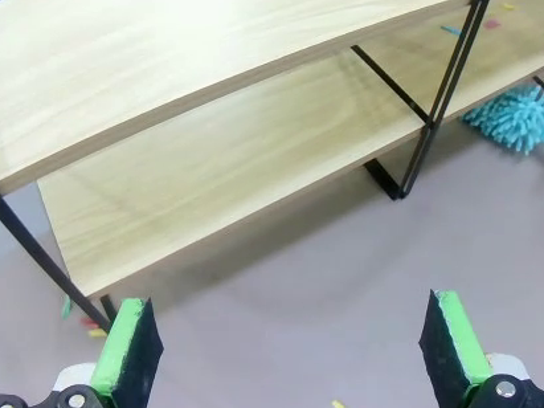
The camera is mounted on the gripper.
- Which of the shelves at <201, 15> and the spot at <401, 321> is at the front, depth-wise?
1. the shelves at <201, 15>
2. the spot at <401, 321>
- 1
- Tell me if the spot at <234, 198> is farther away than the spot at <281, 337>.
1. Yes
2. No
- 2
- Which is nearer in depth, the spot at <340, 391> or the spot at <1, 159>?
1. the spot at <340, 391>
2. the spot at <1, 159>
- 2
- If you measured straight from the spot at <281, 337> to the shelves at <201, 15> with a ruler, what would you get?
1. 38 cm
2. 25 cm
- 1
- Determine the distance from the spot at <1, 159> to the spot at <234, 198>.
1. 34 cm
2. 68 cm
3. 24 cm
4. 48 cm
- 3
- How much distance separates the camera from the spot at <119, 180>?
1. 79 cm
2. 128 cm
3. 29 cm
4. 48 cm
- 4
- Checking: how far is the spot at <265, 44> from my camera right now?
1. 16 cm
2. 64 cm
3. 130 cm
4. 32 cm
- 4
